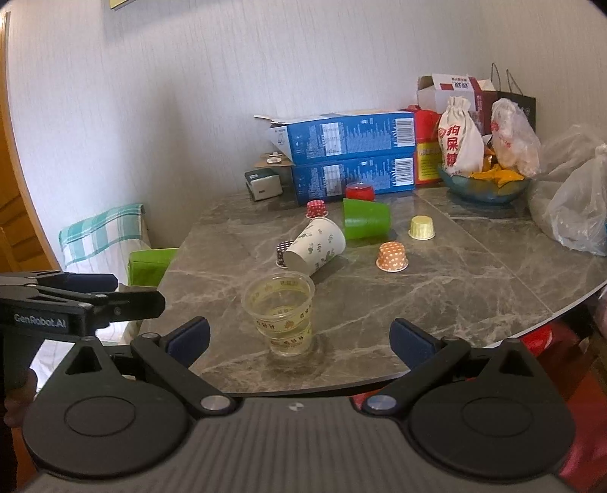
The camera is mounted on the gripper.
### Is pixel column 537, row 185 or pixel column 440, row 137 the nearer one? Answer in JSON.
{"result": "pixel column 537, row 185"}

### Is pixel column 86, row 299 or pixel column 485, row 173 the nearer one? Answer in JSON.
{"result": "pixel column 86, row 299"}

### Which object has the greater depth, pixel column 481, row 239 or pixel column 285, row 170? Answer in JSON.
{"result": "pixel column 285, row 170"}

### depth of pixel column 329, row 225
(in inches) Round it. Answer in JSON.
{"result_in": 17}

### How far would I have to move to get from pixel column 485, row 173 to pixel column 329, row 225 in a straight line? (in inches) Round it. Answer in JSON.
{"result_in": 14}

